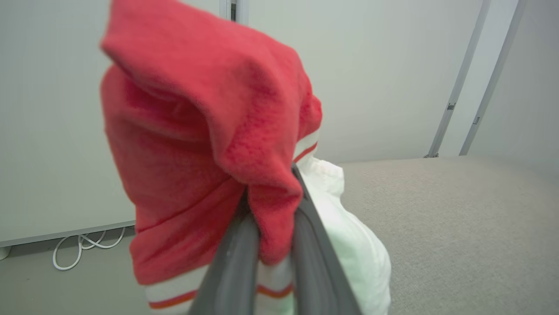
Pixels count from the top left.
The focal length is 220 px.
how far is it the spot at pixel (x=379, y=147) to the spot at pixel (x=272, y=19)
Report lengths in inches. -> Around 28.2 inches.
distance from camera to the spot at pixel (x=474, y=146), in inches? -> Approximately 41.7 inches.
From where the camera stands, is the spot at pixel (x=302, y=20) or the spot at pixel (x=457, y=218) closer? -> The spot at pixel (x=457, y=218) is closest.
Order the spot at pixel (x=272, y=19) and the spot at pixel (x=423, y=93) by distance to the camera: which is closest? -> The spot at pixel (x=272, y=19) sits closer.
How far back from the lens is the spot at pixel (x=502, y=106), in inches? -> Looks like 36.1 inches.
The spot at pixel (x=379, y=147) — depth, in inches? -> Approximately 39.3 inches.
